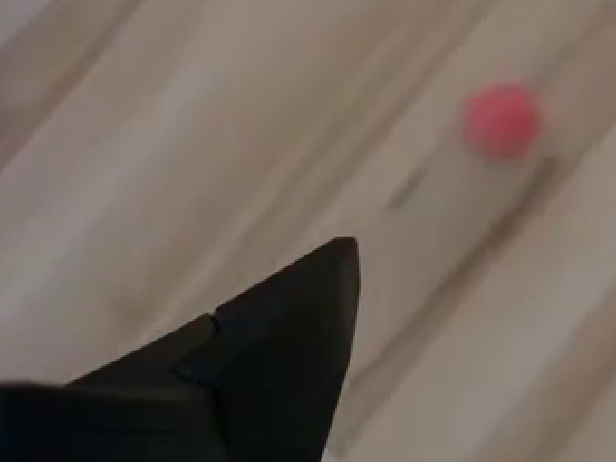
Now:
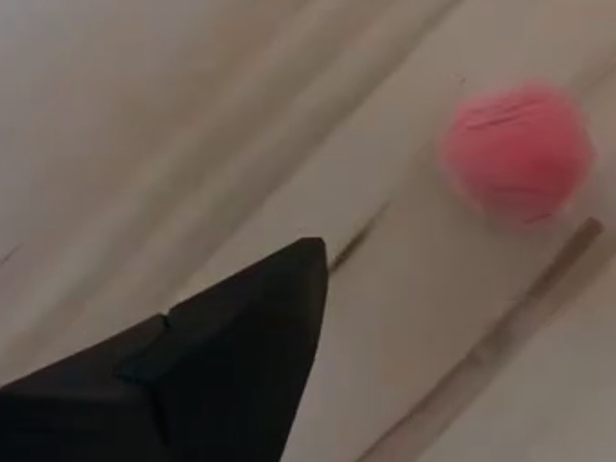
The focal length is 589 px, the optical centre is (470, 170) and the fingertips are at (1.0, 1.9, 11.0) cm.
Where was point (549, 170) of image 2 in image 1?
[519, 130]
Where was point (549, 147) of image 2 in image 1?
[518, 117]
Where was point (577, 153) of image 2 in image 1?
[534, 118]
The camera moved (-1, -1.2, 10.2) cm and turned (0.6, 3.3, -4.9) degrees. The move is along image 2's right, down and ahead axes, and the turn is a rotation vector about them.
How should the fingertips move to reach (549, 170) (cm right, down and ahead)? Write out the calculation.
Same point in image 1: (519, 130)
Lens distortion: small
Corrected for the turn = (519, 130) rotated by (-0.6, -3.3, 4.9) degrees = (488, 139)
Parallax in x = 488 - 549 = -61 px
Pixels from centre = 488 - 470 = 18 px
Depth = (focal length * move right - pixels from centre * move ahead) / parallax = (589 * (-1) - 18 * 10.2) / (-61) = (-589 - 183.6) / (-61) = -772.6 / (-61) = 12.7 cm
Right of the camera = (x - centre x) * depth / focal length = (549 - 470) * 12.7 / 589 = 1.7 cm
Down from the camera = (y - centre y) * depth / focal length = (170 - 170) * 12.7 / 589 = 0.0 cm
Offset = (right, down, depth) - fingertips = (1.7, 0.0, 12.7) - (1.0, 1.9, 11.0) = (0.7, -1.9, 1.7) cm
Between the fingers? no
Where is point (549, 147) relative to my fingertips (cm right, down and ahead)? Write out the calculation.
Same point in image 1: (518, 117)
Lens distortion: small
Corrected for the turn = (518, 117) rotated by (-0.6, -3.3, 4.9) degrees = (488, 126)
Parallax in x = 488 - 549 = -61 px
Pixels from centre = 488 - 470 = 18 px
Depth = (focal length * move right - pixels from centre * move ahead) / parallax = (589 * (-1) - 18 * 10.2) / (-61) = (-589 - 183.6) / (-61) = -772.6 / (-61) = 12.7 cm
Right of the camera = (x - centre x) * depth / focal length = (549 - 470) * 12.7 / 589 = 1.7 cm
Down from the camera = (y - centre y) * depth / focal length = (147 - 170) * 12.7 / 589 = -0.5 cm
Offset = (right, down, depth) - fingertips = (1.7, -0.5, 12.7) - (1.0, 1.9, 11.0) = (0.7, -2.4, 1.7) cm
Between the fingers? no
